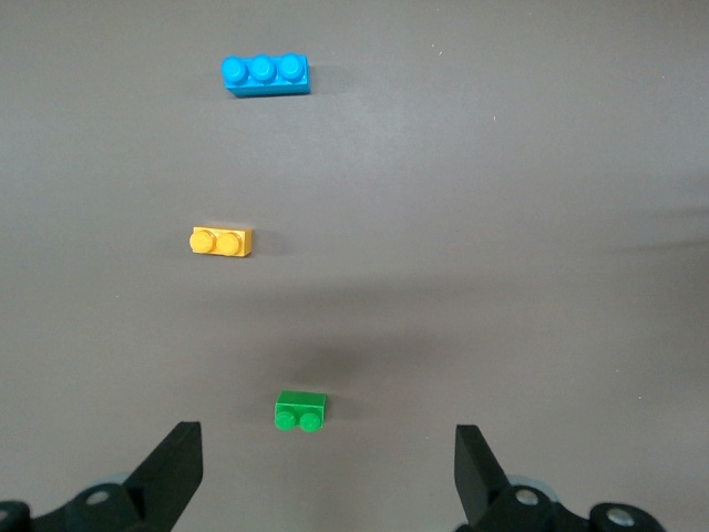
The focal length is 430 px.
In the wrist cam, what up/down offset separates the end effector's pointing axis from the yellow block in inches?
up 2.6

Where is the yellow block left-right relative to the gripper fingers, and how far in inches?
left 6.5

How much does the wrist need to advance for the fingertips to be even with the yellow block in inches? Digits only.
13.8

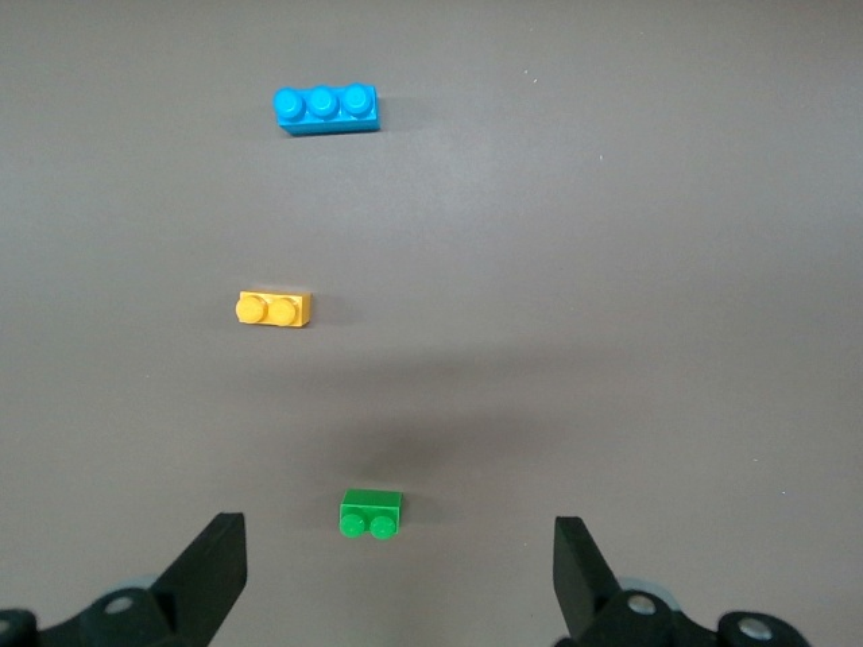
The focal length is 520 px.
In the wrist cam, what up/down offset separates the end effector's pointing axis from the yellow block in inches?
up 2.0

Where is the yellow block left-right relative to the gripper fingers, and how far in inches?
left 6.2

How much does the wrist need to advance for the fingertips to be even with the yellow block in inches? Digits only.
14.1

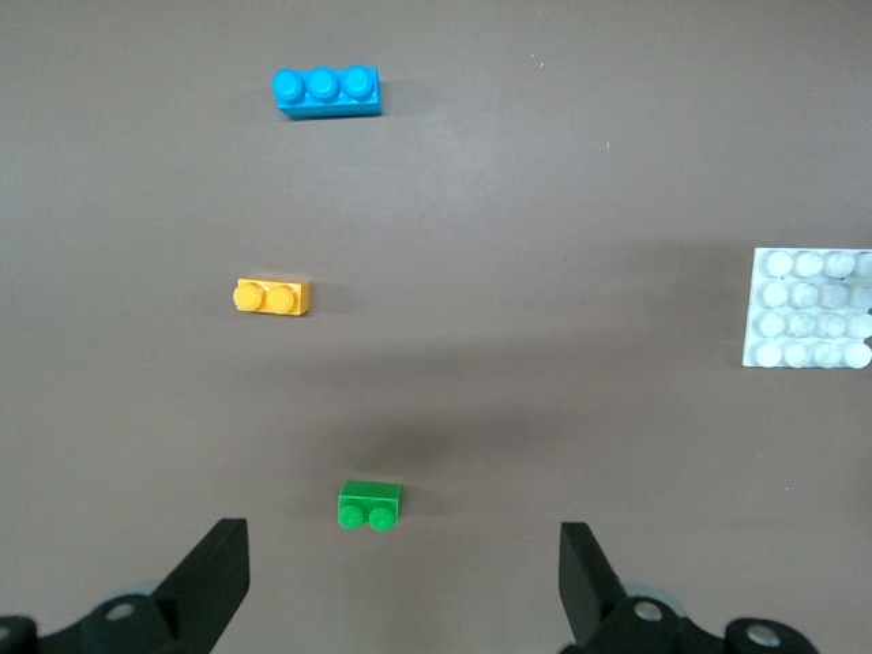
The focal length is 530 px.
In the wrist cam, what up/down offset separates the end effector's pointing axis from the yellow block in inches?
up 2.6

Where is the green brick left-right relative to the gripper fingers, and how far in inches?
left 2.5

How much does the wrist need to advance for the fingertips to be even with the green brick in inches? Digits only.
15.1

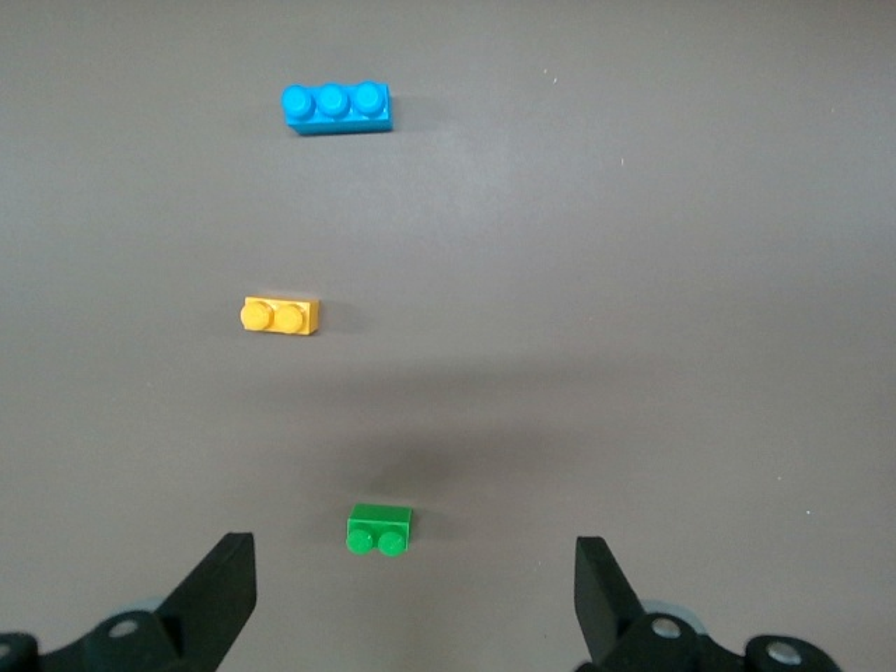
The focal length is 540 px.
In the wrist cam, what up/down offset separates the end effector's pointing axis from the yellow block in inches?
up 2.2

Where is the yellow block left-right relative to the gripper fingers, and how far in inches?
left 6.1

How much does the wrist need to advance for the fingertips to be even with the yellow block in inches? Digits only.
13.9

